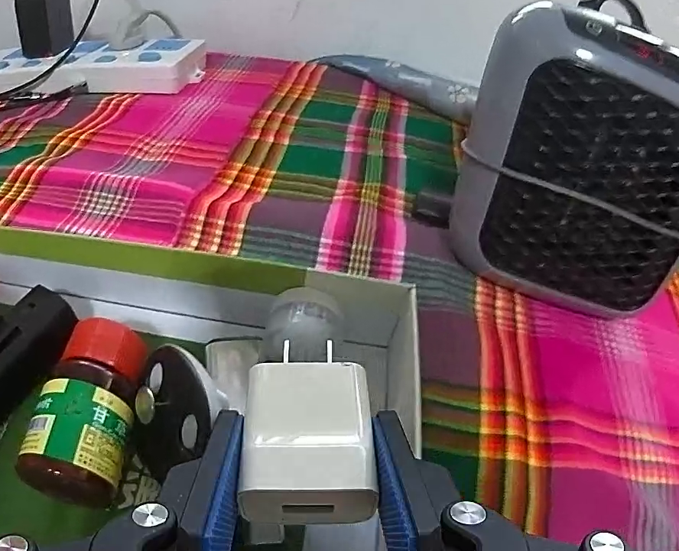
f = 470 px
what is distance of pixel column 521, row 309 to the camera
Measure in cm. Pixel column 521, row 309 sits about 21.0 cm away.
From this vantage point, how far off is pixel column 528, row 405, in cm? The camera is 17.3 cm from pixel column 528, row 405.
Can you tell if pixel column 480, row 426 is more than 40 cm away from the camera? Nope
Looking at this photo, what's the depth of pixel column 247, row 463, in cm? Roughly 10.0 cm.
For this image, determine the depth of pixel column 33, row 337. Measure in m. Approximately 0.138 m.
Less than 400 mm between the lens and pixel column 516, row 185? Yep
